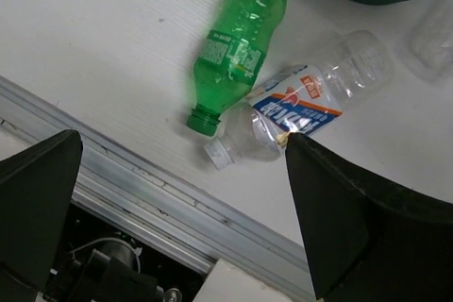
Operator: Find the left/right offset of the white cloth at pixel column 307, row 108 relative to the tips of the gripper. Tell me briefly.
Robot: I don't see a white cloth.
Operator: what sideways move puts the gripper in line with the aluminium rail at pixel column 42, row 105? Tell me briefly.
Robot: Approximately 0.154 m left.
